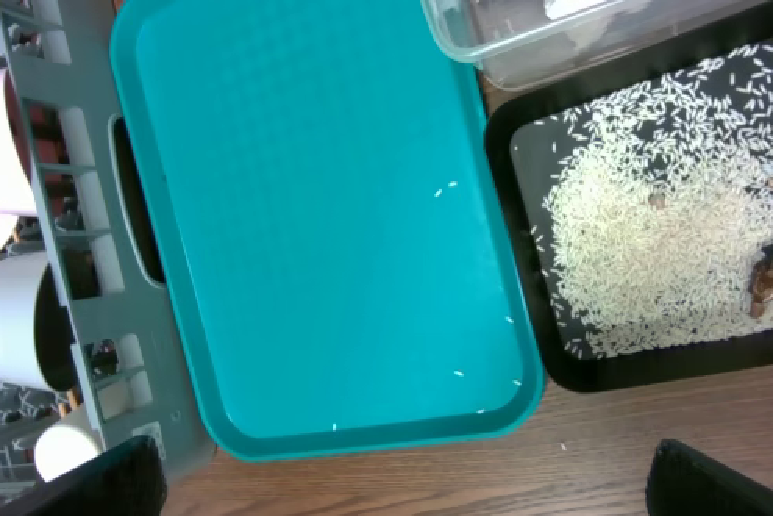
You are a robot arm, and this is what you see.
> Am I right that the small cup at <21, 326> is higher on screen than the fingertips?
yes
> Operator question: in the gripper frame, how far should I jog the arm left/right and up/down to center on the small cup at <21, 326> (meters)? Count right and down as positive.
(-0.269, 0.105)
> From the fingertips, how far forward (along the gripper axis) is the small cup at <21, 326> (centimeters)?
23.3
